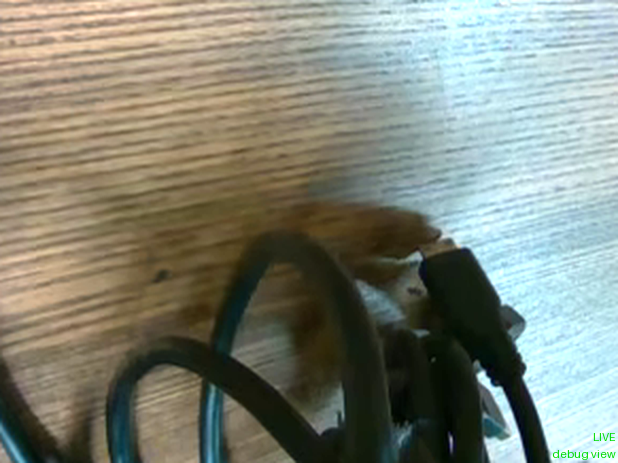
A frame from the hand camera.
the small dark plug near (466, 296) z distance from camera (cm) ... 16.0
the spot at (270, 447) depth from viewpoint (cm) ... 19.7
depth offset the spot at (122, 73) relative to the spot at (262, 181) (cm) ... -2.4
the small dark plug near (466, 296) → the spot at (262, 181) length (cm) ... 5.4
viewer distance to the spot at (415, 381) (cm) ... 14.2
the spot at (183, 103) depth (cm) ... 14.3
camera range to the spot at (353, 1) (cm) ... 15.0
